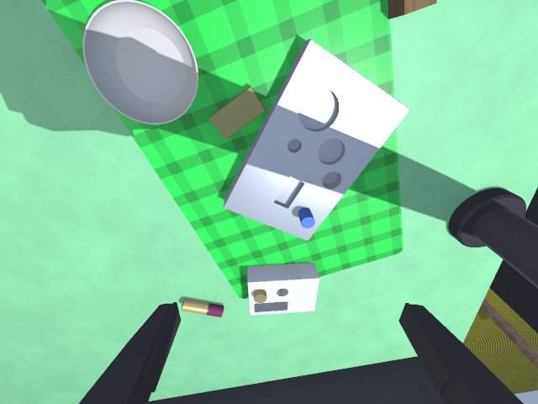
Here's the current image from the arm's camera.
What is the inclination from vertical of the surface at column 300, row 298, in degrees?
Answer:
90
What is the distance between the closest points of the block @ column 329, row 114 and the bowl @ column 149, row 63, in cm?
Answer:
7
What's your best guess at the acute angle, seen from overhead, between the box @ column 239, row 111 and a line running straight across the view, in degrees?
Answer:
33
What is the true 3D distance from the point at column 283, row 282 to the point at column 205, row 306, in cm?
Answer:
14
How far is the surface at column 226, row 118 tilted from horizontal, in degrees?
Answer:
0
